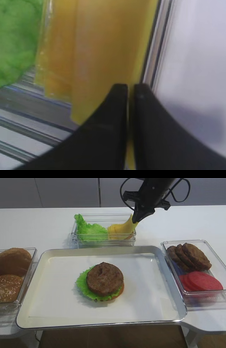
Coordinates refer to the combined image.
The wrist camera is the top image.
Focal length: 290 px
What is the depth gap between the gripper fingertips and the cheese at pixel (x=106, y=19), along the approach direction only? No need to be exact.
Around 2 inches forward.

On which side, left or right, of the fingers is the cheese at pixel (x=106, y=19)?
Easy: left.

